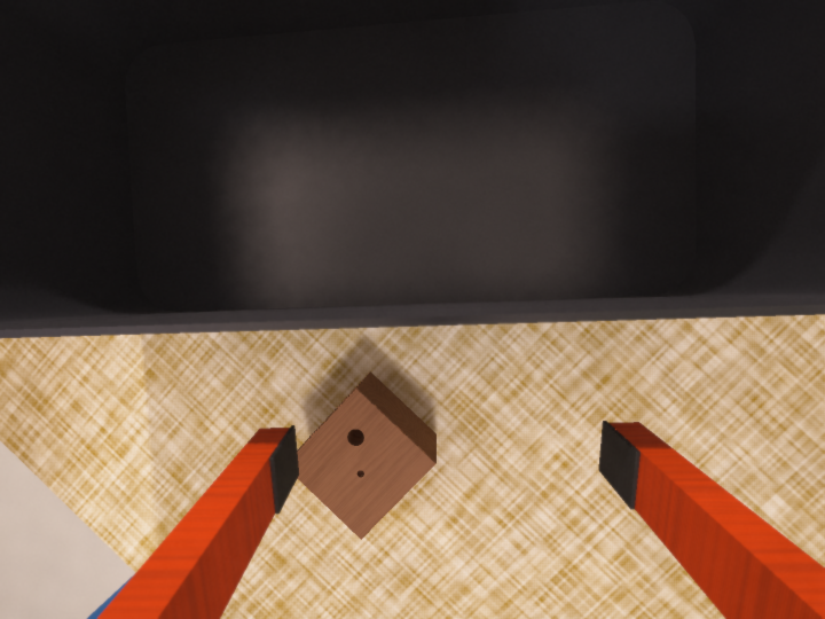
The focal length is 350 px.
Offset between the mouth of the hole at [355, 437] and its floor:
13 millimeters
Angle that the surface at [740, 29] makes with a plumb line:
0 degrees
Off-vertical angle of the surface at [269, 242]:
90 degrees
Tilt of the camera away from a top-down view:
4 degrees
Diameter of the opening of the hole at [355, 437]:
10 millimeters
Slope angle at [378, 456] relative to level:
0 degrees
